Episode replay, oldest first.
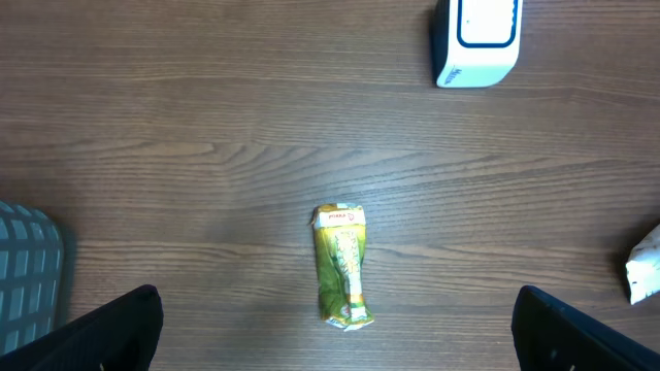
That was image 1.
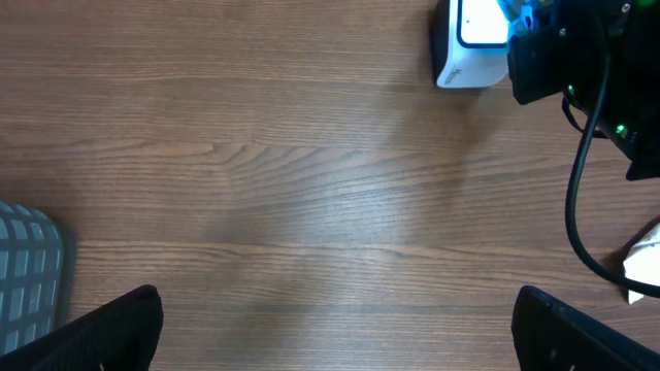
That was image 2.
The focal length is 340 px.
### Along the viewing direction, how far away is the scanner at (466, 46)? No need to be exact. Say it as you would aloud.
Thirty-nine centimetres

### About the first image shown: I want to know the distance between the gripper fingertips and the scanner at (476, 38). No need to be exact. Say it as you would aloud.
Forty centimetres

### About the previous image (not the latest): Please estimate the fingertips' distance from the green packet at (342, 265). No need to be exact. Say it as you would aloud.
Twenty-seven centimetres

